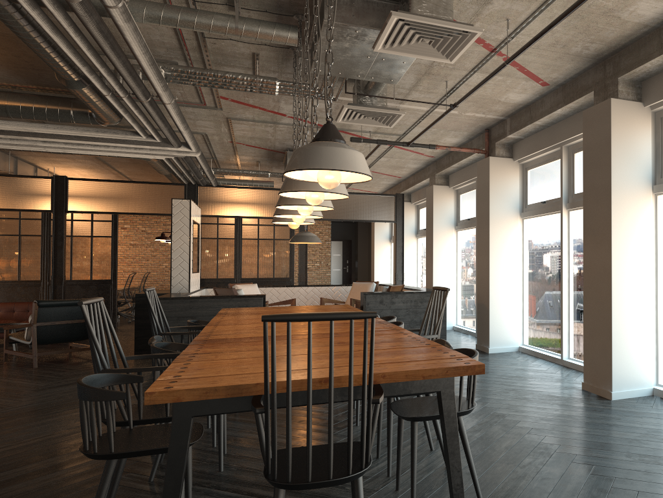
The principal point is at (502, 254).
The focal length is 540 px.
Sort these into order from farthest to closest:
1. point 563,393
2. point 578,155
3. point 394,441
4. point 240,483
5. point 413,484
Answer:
point 578,155
point 563,393
point 394,441
point 240,483
point 413,484

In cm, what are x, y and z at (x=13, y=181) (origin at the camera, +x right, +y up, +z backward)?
(-819, 122, -902)

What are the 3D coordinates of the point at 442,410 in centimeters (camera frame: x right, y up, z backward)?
(-26, -67, -232)

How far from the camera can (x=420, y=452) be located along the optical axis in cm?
341

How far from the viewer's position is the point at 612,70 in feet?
16.2

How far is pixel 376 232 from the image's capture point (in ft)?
49.3

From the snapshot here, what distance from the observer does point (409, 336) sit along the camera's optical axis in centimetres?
303

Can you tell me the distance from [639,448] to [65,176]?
34.6ft

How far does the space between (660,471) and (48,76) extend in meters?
6.68

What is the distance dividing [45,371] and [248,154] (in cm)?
440

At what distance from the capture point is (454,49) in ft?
12.5

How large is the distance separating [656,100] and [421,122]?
3.48 m

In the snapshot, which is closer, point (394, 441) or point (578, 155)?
point (394, 441)

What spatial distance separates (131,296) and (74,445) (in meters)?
11.0

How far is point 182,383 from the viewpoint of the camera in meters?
1.81

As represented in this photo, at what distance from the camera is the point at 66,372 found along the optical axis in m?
6.04

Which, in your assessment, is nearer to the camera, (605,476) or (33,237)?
(605,476)

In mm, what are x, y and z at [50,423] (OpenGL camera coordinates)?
(-3417, -1276, -4081)

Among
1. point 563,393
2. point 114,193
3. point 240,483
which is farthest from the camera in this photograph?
point 114,193

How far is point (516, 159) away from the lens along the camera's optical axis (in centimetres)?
740

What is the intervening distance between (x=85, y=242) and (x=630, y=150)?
10.6 metres

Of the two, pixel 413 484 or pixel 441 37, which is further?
pixel 441 37

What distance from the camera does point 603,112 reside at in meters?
4.90
